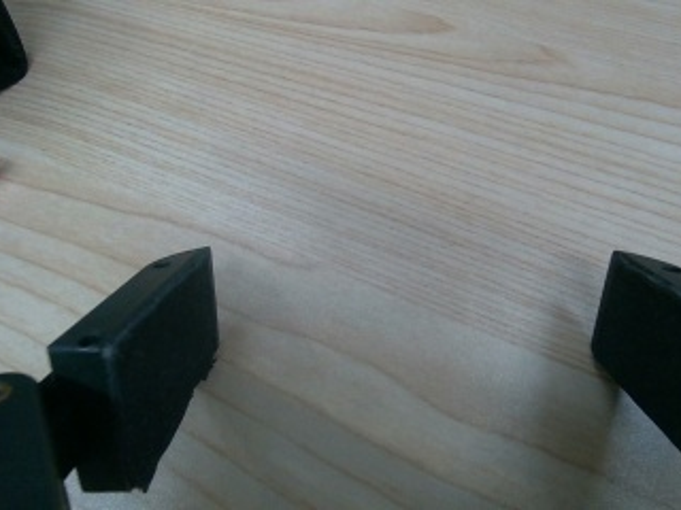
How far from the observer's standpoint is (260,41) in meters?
0.147

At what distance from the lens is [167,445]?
72mm

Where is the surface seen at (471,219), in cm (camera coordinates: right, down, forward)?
(3.3, -0.9, 11.5)

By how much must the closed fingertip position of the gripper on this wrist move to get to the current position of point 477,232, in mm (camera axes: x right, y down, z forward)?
(21, -12, 1)

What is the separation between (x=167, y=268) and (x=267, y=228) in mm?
39

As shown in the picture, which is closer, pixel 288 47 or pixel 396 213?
pixel 396 213

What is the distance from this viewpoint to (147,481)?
6.7 centimetres

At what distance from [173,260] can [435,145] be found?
0.076 metres

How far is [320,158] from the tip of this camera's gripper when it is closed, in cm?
3.9

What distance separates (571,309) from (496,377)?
0.081 ft

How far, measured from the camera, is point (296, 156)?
0.410 feet

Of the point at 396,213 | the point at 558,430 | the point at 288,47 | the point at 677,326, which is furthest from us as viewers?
the point at 288,47

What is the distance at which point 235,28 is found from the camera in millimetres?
150

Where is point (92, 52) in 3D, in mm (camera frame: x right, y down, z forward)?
(-78, -64, 147)

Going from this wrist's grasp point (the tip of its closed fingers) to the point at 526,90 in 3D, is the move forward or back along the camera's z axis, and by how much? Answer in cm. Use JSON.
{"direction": "forward", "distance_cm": 2.1}

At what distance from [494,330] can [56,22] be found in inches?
6.56

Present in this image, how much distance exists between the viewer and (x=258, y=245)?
113mm

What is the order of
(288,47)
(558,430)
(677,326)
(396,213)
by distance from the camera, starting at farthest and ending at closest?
(288,47), (396,213), (558,430), (677,326)

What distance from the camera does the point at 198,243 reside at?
114 mm

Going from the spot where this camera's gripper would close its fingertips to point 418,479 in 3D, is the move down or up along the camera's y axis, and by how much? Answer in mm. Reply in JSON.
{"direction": "down", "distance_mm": 38}

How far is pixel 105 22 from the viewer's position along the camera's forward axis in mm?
154

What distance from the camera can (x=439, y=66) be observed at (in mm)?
139

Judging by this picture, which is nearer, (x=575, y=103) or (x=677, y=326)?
(x=677, y=326)

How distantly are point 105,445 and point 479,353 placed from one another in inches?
2.85

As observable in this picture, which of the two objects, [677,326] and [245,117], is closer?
[677,326]

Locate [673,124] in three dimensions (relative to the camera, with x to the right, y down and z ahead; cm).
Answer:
(9.4, -3.7, 12.6)

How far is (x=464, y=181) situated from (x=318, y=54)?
6.3cm
